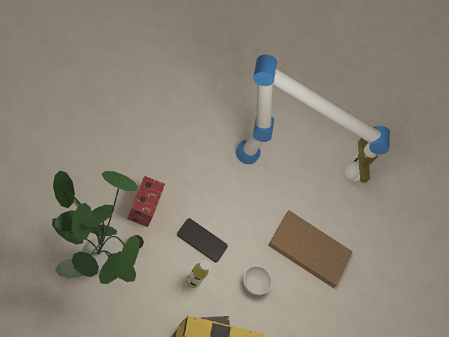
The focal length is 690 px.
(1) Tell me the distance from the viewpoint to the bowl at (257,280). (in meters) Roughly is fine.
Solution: 2.2
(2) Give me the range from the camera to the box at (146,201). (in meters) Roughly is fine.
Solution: 2.1
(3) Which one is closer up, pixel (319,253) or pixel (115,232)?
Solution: pixel (115,232)
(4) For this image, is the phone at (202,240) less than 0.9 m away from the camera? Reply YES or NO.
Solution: NO.
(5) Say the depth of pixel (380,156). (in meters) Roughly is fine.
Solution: 2.5
